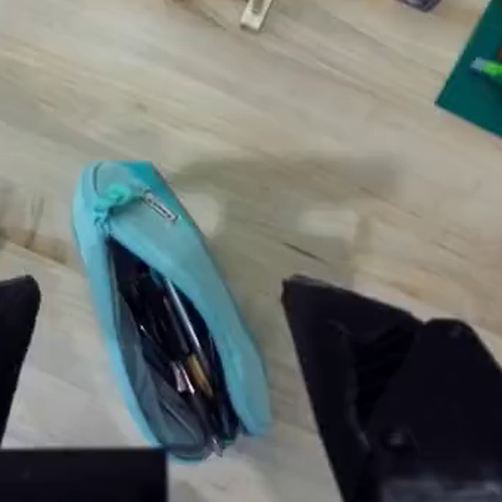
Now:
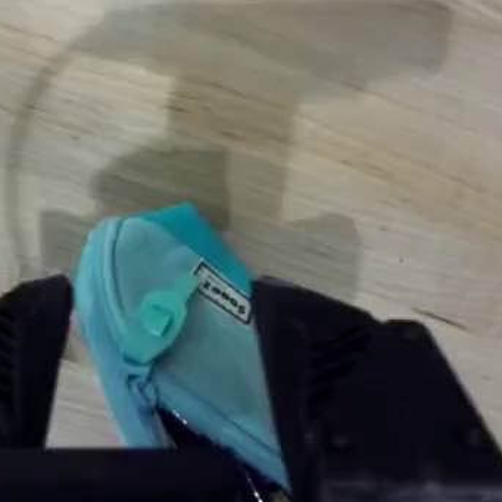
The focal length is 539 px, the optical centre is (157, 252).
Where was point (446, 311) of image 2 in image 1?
[306, 246]
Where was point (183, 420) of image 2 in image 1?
[124, 248]
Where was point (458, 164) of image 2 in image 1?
[310, 152]
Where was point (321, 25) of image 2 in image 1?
[230, 67]
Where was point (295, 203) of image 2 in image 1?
[212, 170]
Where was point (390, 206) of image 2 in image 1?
[270, 176]
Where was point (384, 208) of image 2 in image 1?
[267, 177]
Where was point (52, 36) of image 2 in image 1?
[76, 62]
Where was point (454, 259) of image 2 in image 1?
[310, 212]
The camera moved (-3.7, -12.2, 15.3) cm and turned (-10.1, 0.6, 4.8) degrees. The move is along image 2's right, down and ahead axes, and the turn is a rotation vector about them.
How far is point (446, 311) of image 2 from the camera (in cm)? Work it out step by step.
Match in image 1: (306, 246)
Lens distortion: small
Without the rotation = (306, 246) rotated by (10.1, -0.6, -4.8) degrees = (298, 137)
Parallax in y = 137 - 311 = -174 px
Pixels from centre = 137 - 252 = -115 px
Depth = (focal length * move down - pixels from centre * move ahead) / parallax = (539 * (-12.2) - (-115) * 15.3) / (-174) = (-6575.8 - (-1759.5)) / (-174) = -4816.3 / (-174) = 27.7 cm
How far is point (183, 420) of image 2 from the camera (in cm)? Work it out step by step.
Match in image 1: (124, 248)
Lens distortion: small
Without the rotation = (124, 248) rotated by (10.1, -0.6, -4.8) degrees = (113, 155)
Parallax in y = 155 - 420 = -265 px
Pixels from centre = 155 - 252 = -97 px
Depth = (focal length * move down - pixels from centre * move ahead) / parallax = (539 * (-12.2) - (-97) * 15.3) / (-265) = (-6575.8 - (-1484.1)) / (-265) = -5091.7 / (-265) = 19.2 cm
